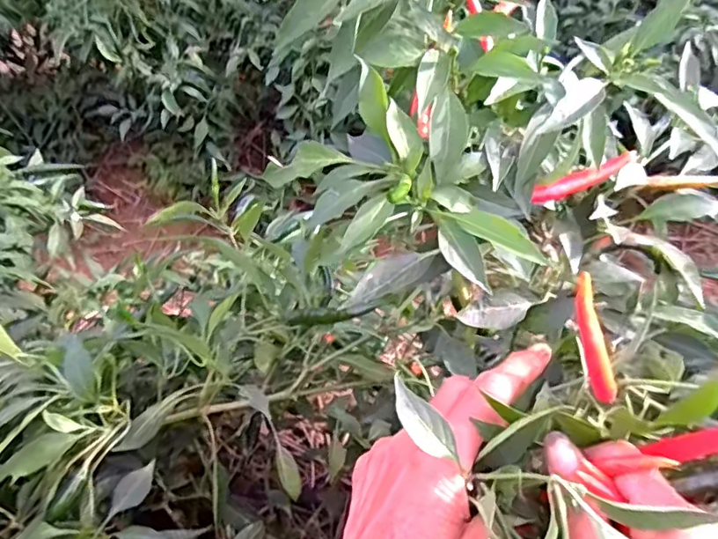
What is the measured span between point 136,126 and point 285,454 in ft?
3.06

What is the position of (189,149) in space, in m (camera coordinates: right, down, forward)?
(-0.383, -0.272, 1.278)

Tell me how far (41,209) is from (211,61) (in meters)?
0.73

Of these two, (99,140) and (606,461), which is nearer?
(606,461)

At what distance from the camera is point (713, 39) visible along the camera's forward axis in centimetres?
100.9

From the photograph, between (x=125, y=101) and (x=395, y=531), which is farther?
(x=125, y=101)

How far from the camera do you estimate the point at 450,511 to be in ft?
0.77

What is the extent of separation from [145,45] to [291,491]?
978 millimetres

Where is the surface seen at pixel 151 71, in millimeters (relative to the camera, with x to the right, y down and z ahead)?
(-421, -401, 1147)

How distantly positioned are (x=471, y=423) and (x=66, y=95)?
1.28 meters

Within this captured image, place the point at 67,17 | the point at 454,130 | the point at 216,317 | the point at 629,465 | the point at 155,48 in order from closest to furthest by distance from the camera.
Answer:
the point at 629,465 < the point at 454,130 < the point at 216,317 < the point at 67,17 < the point at 155,48

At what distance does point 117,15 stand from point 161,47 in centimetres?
9.6

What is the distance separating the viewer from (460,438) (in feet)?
0.82

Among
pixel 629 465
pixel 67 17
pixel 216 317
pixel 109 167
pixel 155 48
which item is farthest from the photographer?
pixel 109 167

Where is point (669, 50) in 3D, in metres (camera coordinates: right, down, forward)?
(0.571, -0.403, 1.041)

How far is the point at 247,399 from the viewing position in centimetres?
43.5

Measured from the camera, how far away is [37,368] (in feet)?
1.24

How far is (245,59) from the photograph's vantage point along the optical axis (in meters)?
1.17

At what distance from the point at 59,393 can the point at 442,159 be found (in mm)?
277

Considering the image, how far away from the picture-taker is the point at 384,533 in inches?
9.48

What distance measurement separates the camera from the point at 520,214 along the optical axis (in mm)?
309

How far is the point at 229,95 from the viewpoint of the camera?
1.20 meters

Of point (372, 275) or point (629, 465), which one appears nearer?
point (629, 465)
